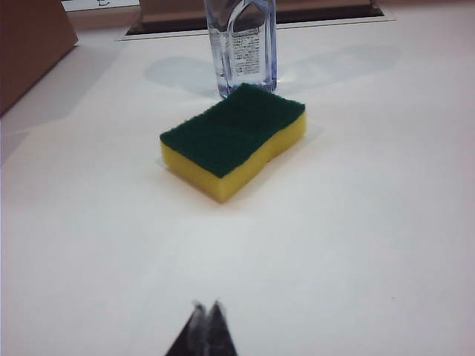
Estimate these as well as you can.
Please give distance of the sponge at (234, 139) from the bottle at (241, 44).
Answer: approximately 4.0 in
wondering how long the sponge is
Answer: approximately 4.3 in
